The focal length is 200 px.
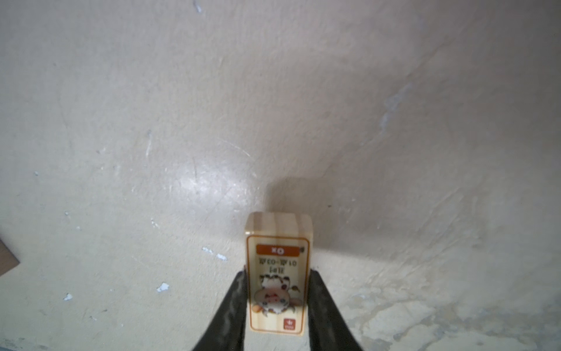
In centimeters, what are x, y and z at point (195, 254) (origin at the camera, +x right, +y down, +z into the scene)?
(-5.1, 4.7, 12.3)

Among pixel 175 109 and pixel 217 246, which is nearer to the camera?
pixel 175 109

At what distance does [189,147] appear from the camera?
0.100 m

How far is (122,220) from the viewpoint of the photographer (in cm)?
11.9

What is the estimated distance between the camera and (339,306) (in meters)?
0.127

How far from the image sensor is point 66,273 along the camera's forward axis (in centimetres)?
13.9

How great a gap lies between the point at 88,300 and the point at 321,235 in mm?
178

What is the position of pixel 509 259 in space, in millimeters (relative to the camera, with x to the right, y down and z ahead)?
(124, 43, 105)

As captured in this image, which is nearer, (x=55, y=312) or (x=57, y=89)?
(x=57, y=89)

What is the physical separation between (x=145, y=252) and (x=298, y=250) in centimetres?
10.4

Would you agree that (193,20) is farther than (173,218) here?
No

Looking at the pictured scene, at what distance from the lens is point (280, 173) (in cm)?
10.0

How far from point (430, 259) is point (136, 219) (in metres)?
0.170

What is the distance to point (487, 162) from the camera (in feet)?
0.295

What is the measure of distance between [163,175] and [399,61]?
122mm

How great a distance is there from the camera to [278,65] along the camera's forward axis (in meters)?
0.085

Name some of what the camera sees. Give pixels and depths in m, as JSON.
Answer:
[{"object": "printed brick", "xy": [278, 240], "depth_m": 0.082}]

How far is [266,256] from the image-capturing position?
8.5 cm
